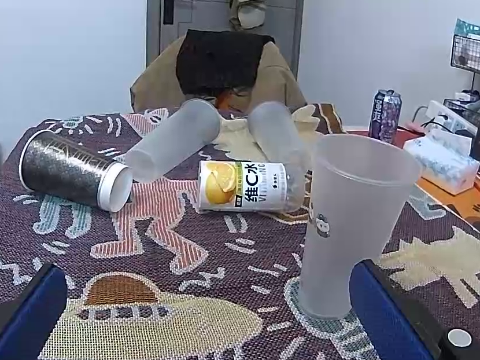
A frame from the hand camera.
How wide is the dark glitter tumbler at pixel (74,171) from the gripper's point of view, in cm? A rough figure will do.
About 7 centimetres across.
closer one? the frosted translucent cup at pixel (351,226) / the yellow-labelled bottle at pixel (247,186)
the frosted translucent cup
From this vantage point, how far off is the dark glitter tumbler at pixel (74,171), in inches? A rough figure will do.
The depth is 16 inches.
